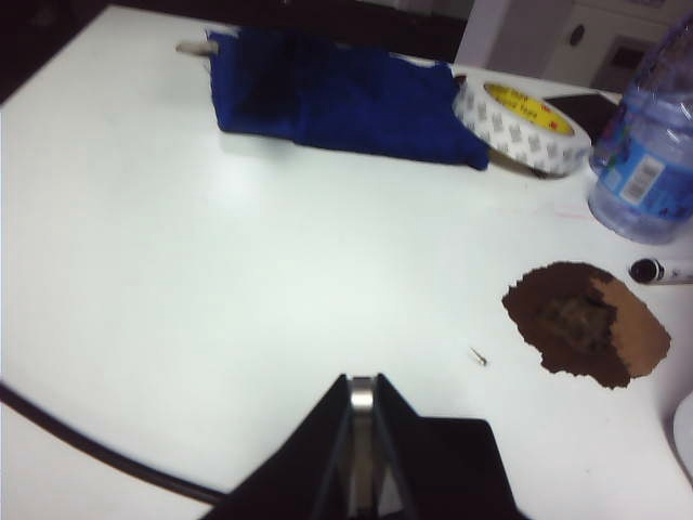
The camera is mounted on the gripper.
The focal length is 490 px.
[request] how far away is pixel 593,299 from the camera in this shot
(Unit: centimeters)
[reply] About 29.0 cm.
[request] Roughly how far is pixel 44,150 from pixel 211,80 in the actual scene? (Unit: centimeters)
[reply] About 15.4 cm.
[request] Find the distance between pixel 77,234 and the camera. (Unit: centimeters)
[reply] About 25.3 cm.
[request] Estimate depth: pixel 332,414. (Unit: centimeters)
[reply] About 8.5 cm.
